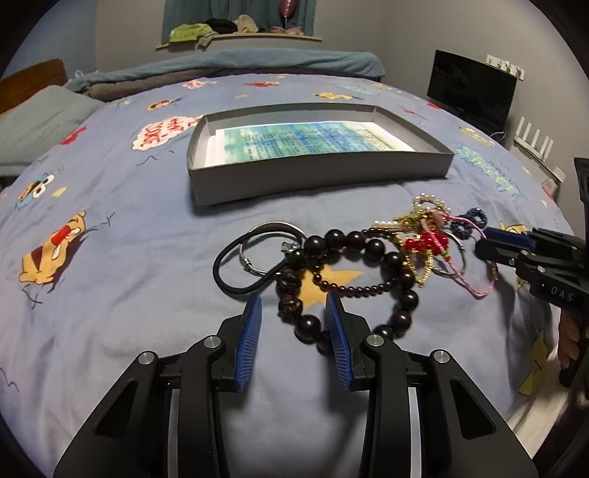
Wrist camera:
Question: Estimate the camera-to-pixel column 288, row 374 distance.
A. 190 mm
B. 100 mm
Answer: B. 100 mm

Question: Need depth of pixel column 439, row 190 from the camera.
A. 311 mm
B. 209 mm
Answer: B. 209 mm

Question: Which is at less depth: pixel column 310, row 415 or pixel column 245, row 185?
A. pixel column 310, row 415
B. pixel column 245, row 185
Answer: A. pixel column 310, row 415

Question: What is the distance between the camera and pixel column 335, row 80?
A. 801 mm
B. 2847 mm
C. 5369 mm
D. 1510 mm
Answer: A. 801 mm

